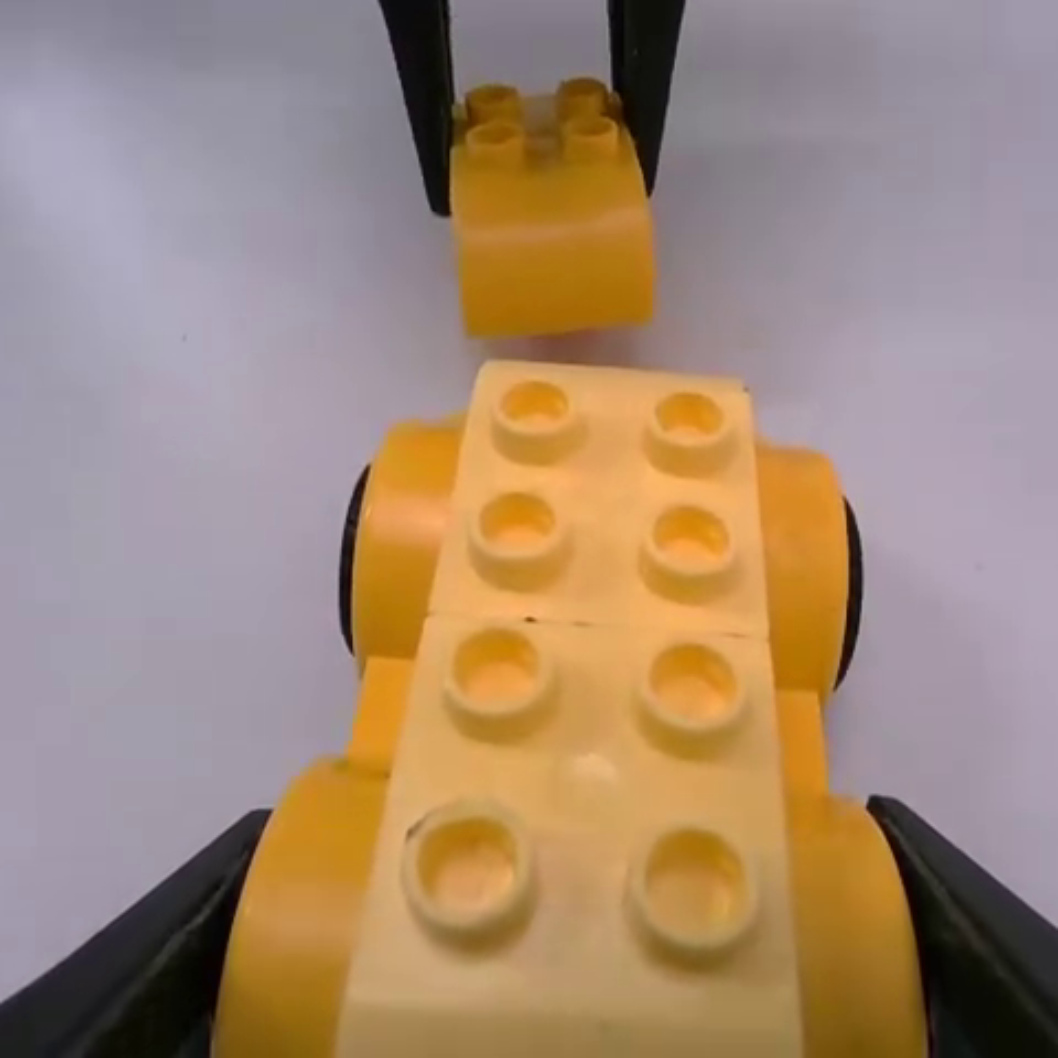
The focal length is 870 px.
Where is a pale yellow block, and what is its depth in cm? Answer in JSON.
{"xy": [605, 505], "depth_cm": 8.7}
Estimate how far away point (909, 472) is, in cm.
14.2
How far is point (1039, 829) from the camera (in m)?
0.10
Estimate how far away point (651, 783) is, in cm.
7.1
